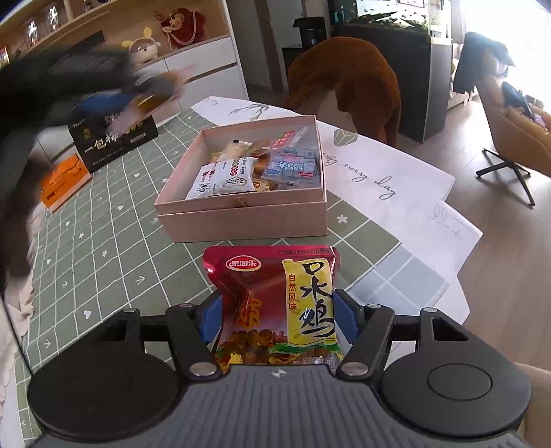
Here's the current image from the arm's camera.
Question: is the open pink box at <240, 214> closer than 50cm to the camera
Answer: Yep.

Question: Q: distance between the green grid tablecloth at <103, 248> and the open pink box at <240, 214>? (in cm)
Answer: ~25.6cm.

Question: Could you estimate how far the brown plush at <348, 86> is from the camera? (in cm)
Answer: ~82.1cm.

